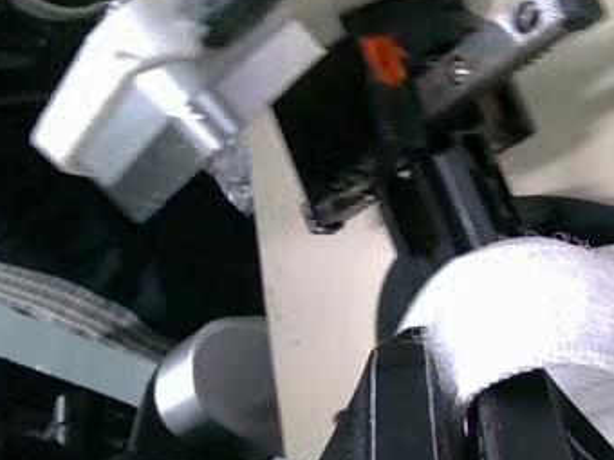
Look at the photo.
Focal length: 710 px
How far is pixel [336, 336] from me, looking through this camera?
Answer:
25.3 cm
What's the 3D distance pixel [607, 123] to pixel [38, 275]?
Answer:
67.9 cm
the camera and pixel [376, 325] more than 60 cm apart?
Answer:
no
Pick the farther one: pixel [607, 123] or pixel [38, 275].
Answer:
pixel [38, 275]
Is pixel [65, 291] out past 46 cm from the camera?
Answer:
yes
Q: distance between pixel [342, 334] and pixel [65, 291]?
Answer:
60.3 cm
